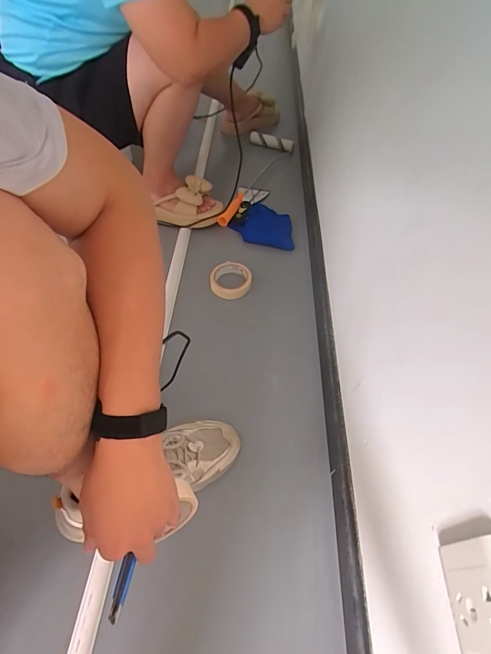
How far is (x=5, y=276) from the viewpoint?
0.679 ft

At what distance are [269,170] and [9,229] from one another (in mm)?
1057

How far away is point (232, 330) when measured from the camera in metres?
1.089

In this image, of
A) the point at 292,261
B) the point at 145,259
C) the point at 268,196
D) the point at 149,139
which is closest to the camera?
the point at 145,259

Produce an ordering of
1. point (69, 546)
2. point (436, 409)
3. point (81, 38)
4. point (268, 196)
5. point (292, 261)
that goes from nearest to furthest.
point (436, 409), point (69, 546), point (81, 38), point (292, 261), point (268, 196)

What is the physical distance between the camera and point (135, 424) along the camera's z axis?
13.48 inches

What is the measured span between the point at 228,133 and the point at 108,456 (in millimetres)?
1263

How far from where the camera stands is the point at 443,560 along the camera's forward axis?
30.9 cm

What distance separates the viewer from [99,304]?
1.070 feet

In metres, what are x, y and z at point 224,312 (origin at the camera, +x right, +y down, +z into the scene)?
(-0.065, -0.044, 1.130)

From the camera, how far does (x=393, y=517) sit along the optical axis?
0.501 metres

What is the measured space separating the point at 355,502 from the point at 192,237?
75.2 centimetres

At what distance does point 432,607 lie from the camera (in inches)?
16.33

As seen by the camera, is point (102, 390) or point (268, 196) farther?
point (268, 196)

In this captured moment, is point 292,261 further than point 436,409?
Yes

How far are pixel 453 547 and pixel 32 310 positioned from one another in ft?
1.165

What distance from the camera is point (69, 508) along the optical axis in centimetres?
50.1

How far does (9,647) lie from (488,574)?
1.942ft

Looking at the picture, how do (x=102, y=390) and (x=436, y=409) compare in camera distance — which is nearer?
(x=102, y=390)

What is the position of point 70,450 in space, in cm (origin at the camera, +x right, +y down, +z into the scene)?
(-15.3, 10.8, 32.6)

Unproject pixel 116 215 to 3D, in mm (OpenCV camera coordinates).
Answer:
(-107, -93, 311)

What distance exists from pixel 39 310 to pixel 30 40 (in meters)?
0.785

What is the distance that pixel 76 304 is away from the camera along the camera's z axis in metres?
0.269
